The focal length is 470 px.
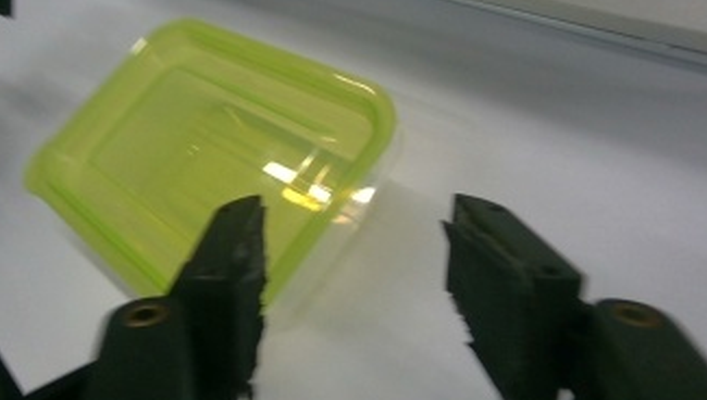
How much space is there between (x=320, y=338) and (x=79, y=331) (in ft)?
0.41

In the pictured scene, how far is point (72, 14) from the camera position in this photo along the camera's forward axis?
36.0cm

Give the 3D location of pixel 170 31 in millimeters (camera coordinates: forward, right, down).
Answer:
(228, -91, -83)

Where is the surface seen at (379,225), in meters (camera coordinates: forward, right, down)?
(0.205, 0.011, 0.011)

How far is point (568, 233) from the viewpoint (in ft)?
0.60

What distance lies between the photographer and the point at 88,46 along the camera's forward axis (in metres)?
0.33

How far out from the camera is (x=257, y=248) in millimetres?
90

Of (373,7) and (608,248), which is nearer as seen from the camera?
(608,248)

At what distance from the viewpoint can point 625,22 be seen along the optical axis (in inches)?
8.11

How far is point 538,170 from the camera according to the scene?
19.8cm

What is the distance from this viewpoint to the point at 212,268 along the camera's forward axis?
7.4 centimetres

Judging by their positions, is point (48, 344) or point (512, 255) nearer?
point (512, 255)

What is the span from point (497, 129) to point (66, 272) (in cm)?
22.7

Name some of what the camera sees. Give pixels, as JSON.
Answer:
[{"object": "box", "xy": [216, 153]}]

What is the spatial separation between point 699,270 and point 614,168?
0.149 ft

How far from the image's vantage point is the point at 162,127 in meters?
0.23

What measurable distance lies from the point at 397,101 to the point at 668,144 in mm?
112

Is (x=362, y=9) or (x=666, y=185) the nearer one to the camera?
(x=666, y=185)
